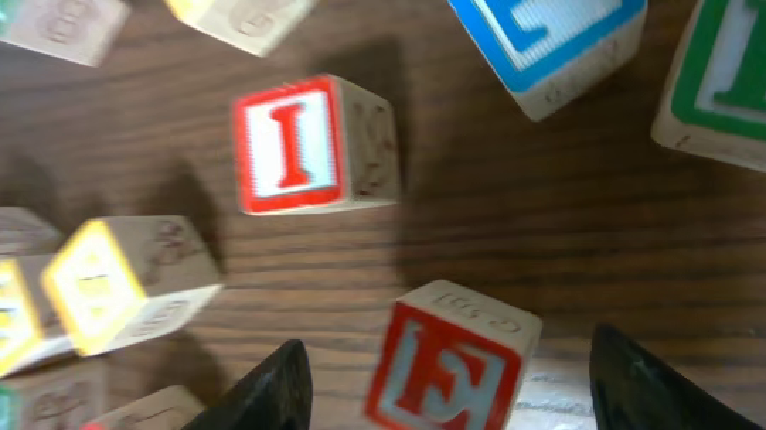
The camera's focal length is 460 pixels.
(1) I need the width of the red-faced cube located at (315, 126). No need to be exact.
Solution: approximately 41 mm
